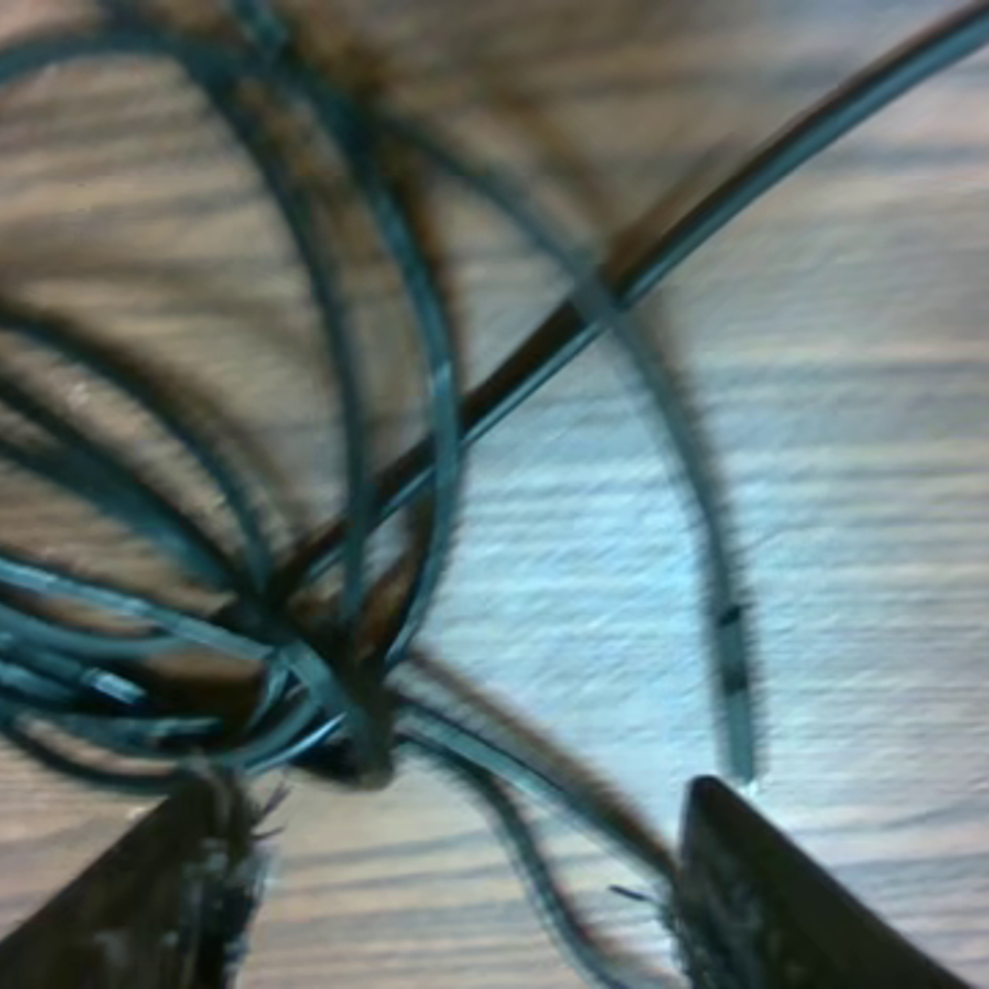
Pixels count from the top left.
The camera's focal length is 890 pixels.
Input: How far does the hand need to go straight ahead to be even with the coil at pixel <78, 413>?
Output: 6.4 centimeters
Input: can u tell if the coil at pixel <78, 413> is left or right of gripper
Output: left
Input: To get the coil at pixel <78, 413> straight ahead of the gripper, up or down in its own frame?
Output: up
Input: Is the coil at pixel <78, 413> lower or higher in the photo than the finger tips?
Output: higher
